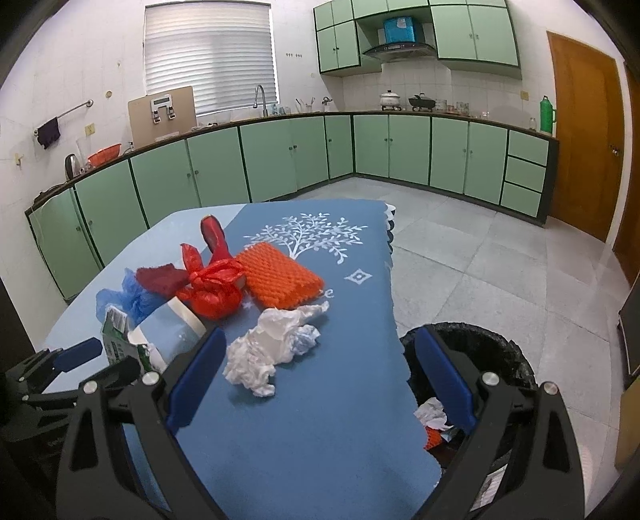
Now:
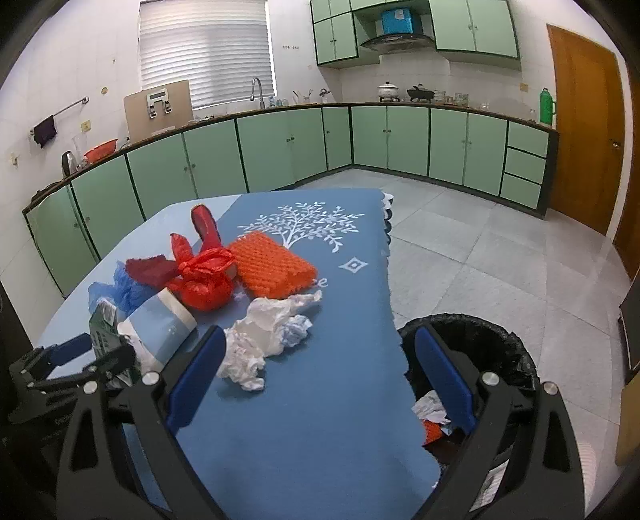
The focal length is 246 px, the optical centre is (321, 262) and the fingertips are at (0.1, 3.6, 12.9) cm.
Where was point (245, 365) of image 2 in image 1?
[257, 372]
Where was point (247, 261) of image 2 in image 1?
[255, 271]
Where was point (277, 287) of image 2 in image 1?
[285, 297]
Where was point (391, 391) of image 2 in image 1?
[393, 397]
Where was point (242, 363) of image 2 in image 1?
[255, 370]
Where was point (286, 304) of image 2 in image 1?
[296, 314]
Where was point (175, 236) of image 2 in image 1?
[186, 246]
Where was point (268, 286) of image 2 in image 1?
[277, 297]
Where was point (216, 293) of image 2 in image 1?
[226, 302]
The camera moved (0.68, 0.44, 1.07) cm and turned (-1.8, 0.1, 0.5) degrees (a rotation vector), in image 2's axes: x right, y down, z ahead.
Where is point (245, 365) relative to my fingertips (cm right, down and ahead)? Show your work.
Same point in image 1: (257, 372)
Lens distortion: too large to triangulate
Depth by eye ≈ 16.3 cm
Right of the camera ≈ -5.6 cm
Down from the camera ≈ 7.6 cm
From the fingertips = (right, down, depth) - fingertips = (-5.6, 7.6, 16.3) - (0.1, 3.6, 12.9) = (-5.7, 4.0, 3.4) cm
Is that point where the fingertips would close? no
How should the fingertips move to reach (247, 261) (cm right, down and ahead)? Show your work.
Same point in image 1: (255, 271)
Lens distortion: small
With the camera's turn undone = (255, 271) rotated by (1.8, -0.1, -0.5) degrees = (255, 264)
Shift in x = 255 - 247 = 8 px, too small to triangulate
Depth by eye ≈ 28.4 cm
Right of the camera ≈ -8.9 cm
Down from the camera ≈ -0.1 cm
From the fingertips = (right, down, depth) - fingertips = (-8.9, -0.1, 28.4) - (0.1, 3.6, 12.9) = (-9.0, -3.7, 15.5) cm
Is that point where the fingertips would close? no
